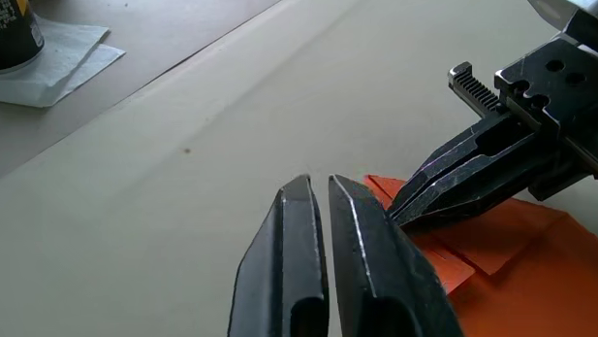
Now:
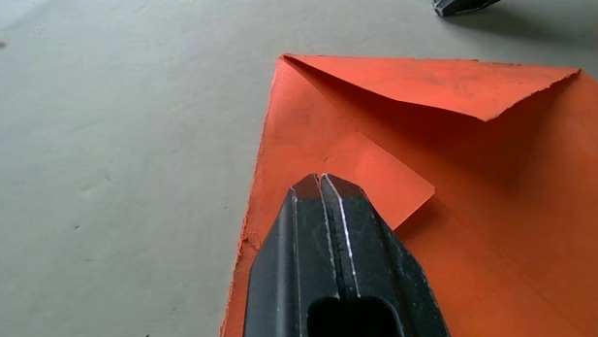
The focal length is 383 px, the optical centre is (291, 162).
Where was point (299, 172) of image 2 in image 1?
hidden
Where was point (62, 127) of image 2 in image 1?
[235, 211]
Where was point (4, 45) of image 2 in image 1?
[189, 151]
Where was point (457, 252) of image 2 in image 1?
[493, 320]
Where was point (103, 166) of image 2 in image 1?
hidden
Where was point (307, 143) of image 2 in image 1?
hidden
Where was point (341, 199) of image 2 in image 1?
on the gripper
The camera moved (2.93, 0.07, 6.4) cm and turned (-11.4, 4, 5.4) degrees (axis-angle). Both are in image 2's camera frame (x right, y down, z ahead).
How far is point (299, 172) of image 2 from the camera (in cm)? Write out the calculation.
In image 1: hidden, so can't triangulate
Estimated depth: about 10.6 cm
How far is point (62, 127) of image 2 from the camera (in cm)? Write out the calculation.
In image 1: (235, 211)
Lens distortion: small
With the camera's turn undone = (235, 211) rotated by (11.4, -4, -5.4) degrees = (209, 141)
Parallax in x = 209 - 62 = 147 px
Pixels from centre = 209 - 291 = -82 px
Depth = (focal length * move right - pixels from centre * move ahead) / parallax = (383 * 2.93 - (-82) * 6.4) / 147 = (1122.19 - (-524.8)) / 147 = 1646.99 / 147 = 11.2 cm
